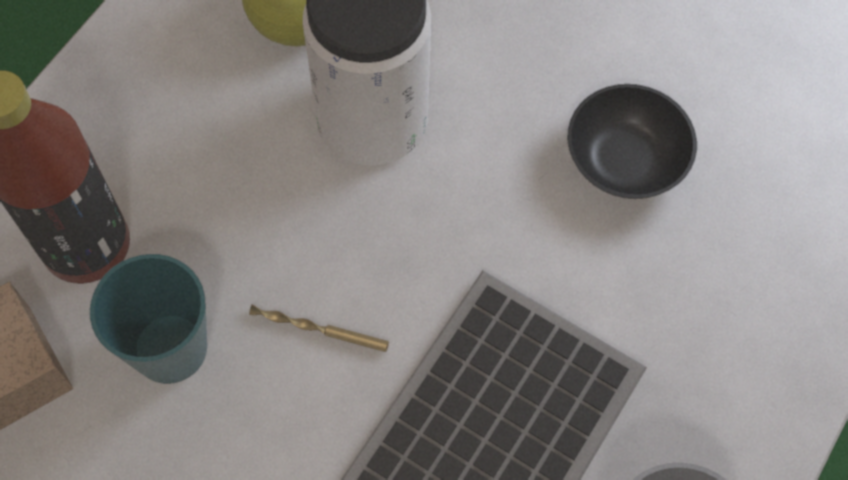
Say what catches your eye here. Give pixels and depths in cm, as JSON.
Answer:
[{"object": "cup", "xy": [152, 317], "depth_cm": 83.1}]

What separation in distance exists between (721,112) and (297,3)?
32.4 cm

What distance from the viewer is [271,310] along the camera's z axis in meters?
0.84

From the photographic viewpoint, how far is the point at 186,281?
78.2cm

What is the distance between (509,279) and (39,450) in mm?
336

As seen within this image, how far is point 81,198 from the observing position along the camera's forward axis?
0.76m

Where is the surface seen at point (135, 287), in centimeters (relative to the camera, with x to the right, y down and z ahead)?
(-18.8, 3.1, 79.4)

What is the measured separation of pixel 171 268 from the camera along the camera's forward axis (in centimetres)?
77.8

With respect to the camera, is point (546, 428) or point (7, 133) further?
point (546, 428)

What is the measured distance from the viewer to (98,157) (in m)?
0.89

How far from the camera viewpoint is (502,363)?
815 millimetres

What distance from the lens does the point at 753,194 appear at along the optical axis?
2.903ft

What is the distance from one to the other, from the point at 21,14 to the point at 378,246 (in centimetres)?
102.8

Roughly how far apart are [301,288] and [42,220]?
0.18 metres

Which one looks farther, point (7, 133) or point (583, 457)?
point (583, 457)

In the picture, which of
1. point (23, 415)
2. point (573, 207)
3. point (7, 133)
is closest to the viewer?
point (7, 133)

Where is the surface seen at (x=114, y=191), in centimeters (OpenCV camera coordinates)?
(-22.3, -3.5, 87.9)

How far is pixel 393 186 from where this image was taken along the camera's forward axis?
88.3 cm
